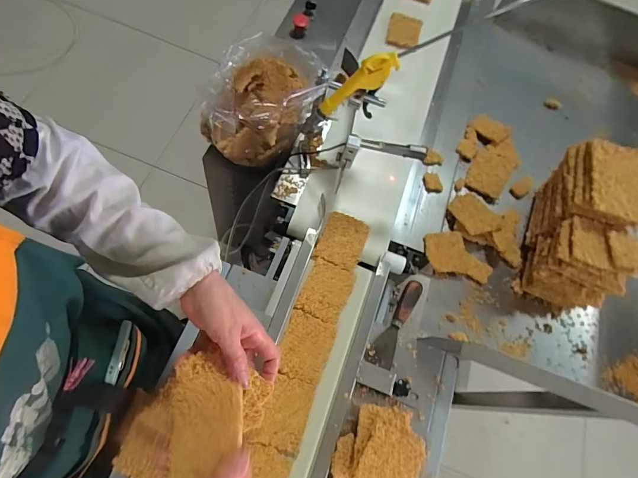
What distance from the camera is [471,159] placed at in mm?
728

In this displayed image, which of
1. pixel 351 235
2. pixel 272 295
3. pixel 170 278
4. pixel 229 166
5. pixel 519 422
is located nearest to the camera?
pixel 170 278

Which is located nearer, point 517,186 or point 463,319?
point 463,319

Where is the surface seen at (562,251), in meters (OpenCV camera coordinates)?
(0.335, 0.018, 0.547)

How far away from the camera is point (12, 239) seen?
237 mm

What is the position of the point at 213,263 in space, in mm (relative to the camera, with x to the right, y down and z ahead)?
(-109, 25, 379)

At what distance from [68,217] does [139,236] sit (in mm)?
73

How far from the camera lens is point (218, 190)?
0.86 m

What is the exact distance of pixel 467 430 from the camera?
121.2cm

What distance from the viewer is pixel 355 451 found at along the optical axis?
0.46m

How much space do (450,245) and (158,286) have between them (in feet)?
1.50

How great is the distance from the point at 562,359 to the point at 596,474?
1060 millimetres

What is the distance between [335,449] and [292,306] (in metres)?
0.19

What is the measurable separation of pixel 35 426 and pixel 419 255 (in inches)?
21.14

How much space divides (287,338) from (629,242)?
1.575 feet

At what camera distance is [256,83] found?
2.195 ft

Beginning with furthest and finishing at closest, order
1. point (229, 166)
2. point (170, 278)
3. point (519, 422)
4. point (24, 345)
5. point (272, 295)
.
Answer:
point (519, 422), point (229, 166), point (272, 295), point (170, 278), point (24, 345)

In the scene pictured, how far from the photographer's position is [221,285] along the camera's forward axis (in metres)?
0.38

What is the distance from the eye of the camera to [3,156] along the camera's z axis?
0.29 m

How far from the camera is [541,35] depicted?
34.37 inches

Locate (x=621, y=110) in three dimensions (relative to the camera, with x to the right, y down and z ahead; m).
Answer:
(0.622, -0.265, 0.836)

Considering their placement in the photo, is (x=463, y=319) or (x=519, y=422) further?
(x=519, y=422)
